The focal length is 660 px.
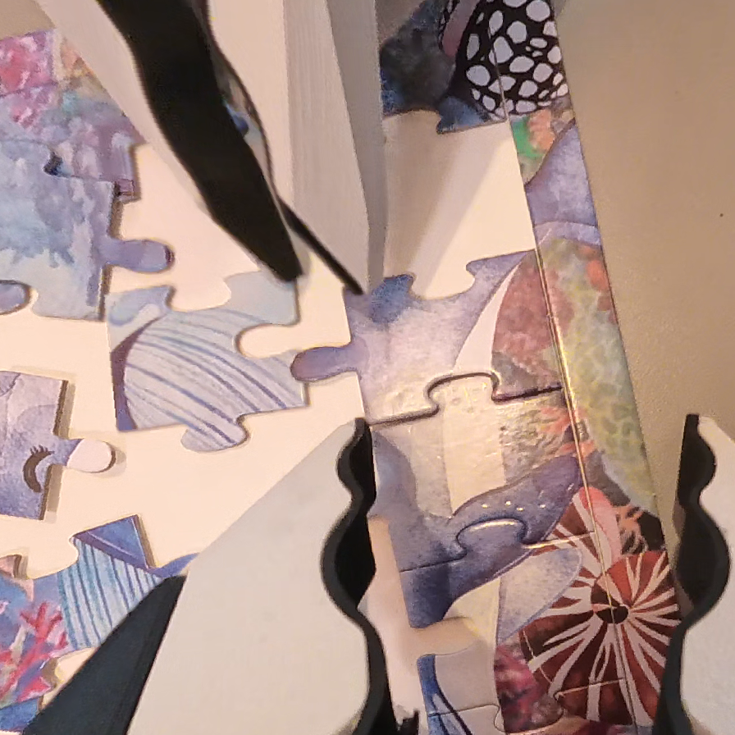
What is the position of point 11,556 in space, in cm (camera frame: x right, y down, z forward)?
(-8.4, 4.9, 18.1)

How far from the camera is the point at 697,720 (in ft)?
0.191

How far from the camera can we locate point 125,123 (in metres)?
0.198

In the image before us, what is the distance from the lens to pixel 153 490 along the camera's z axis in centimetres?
17.5

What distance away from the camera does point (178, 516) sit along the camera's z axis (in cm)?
17.2

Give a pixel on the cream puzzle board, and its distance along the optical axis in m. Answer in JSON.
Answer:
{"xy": [465, 180], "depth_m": 0.170}

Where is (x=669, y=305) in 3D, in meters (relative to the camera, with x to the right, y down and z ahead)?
(0.071, -0.014, 0.149)

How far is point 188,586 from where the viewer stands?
0.093 meters

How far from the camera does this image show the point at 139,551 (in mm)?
172

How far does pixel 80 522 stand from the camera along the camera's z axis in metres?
0.178

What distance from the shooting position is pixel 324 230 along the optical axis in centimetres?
14.2
